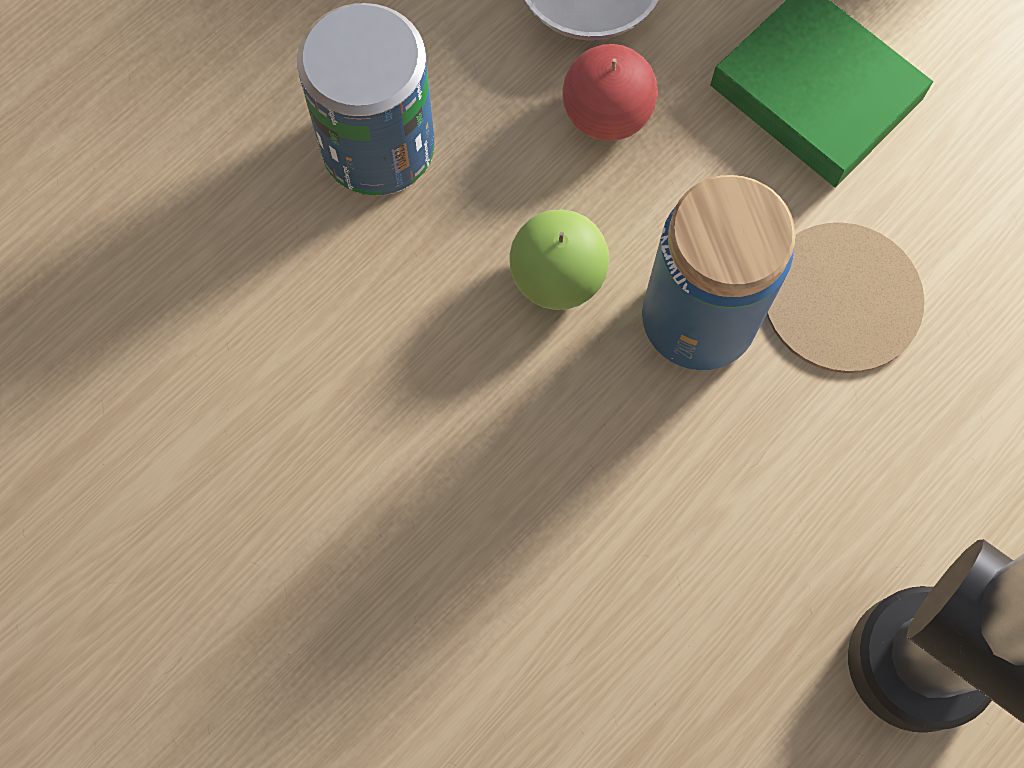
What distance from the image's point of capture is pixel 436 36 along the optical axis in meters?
0.88

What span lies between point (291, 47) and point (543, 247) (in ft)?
0.80

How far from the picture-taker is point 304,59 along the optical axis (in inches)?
29.46

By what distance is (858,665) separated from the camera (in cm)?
72.8

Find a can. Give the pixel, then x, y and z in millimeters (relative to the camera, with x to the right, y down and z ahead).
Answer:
[368, 97], at (-81, -162, 741)

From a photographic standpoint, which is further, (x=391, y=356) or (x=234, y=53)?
(x=234, y=53)

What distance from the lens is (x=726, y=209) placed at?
27.43 inches

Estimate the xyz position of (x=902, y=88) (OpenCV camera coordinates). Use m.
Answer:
(0.251, -0.190, 0.842)

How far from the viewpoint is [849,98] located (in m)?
0.84

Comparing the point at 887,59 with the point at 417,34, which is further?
the point at 887,59

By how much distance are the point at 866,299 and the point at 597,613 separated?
26.0cm

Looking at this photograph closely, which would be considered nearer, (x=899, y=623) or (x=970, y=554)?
(x=970, y=554)

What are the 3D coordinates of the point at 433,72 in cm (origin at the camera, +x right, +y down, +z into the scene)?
(-5.2, -20.7, 87.2)

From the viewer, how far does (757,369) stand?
0.81 m

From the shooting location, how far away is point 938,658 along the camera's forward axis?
0.61 m

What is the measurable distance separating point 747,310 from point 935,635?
20.0 cm

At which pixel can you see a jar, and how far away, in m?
(717, 271), 0.686 m

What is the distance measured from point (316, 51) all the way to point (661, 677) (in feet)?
1.34

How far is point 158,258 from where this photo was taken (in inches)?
32.64
